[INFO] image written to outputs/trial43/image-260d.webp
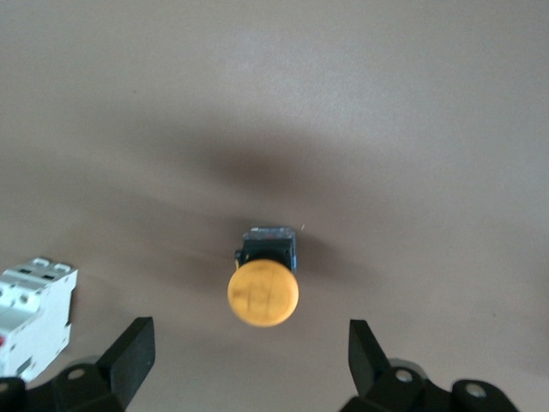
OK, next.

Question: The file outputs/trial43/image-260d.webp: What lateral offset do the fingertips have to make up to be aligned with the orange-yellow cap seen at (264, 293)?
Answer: Should be 0.004 metres to the right.

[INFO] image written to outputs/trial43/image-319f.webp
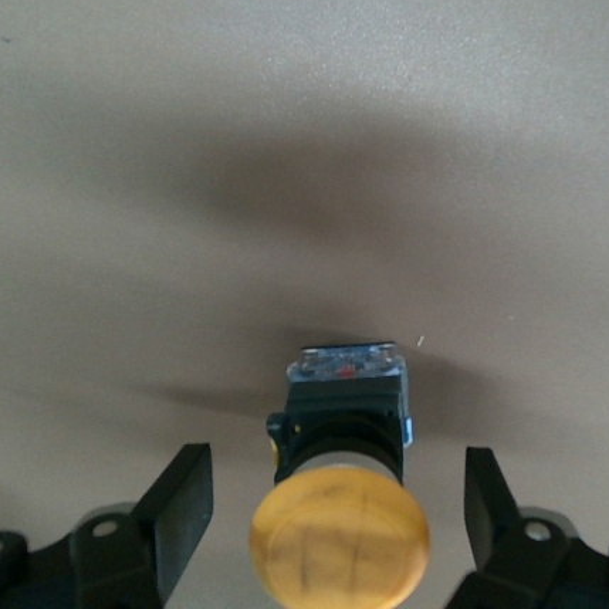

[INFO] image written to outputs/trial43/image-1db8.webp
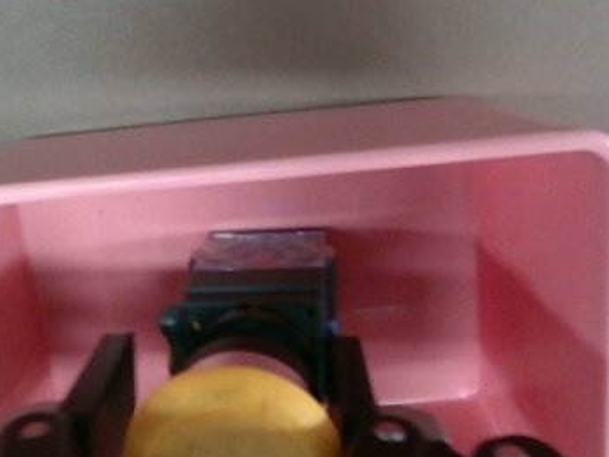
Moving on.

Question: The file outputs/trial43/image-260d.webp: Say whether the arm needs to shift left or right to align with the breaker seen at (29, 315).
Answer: Left, as far as I can tell.

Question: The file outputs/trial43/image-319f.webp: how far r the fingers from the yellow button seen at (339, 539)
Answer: roughly 0.051 metres

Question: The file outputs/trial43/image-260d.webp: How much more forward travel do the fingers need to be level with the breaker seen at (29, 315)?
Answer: Estimated 0.057 metres.

